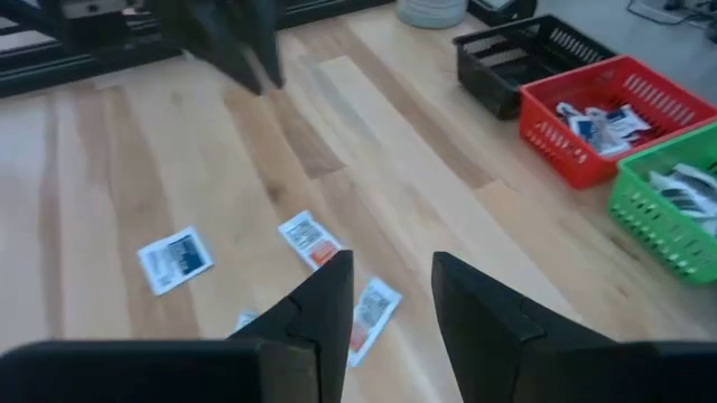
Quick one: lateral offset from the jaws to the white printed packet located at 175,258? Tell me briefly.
Approximately 0.165 metres to the left.
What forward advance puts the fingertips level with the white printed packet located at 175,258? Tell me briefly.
0.173 metres in the pointing direction.
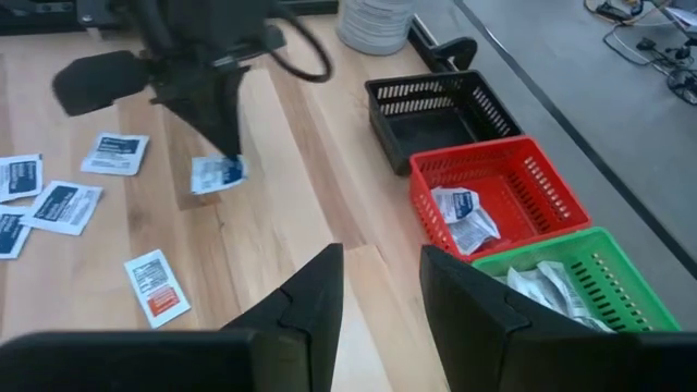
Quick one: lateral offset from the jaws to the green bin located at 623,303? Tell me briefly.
Approximately 0.239 metres to the right.
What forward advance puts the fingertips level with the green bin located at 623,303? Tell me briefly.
0.170 metres in the pointing direction.
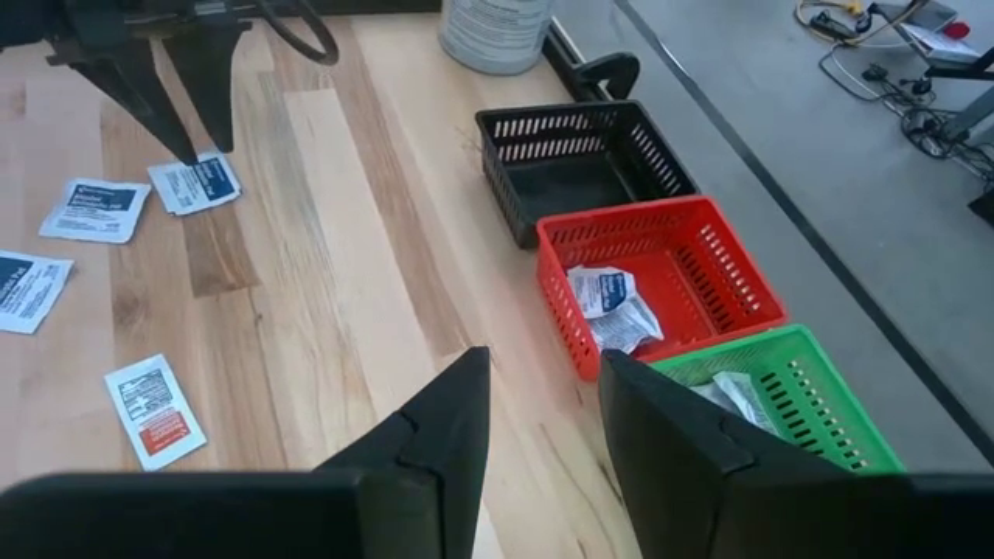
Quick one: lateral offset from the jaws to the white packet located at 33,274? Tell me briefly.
Approximately 0.293 metres to the left.
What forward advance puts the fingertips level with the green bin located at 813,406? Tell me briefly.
0.191 metres in the pointing direction.
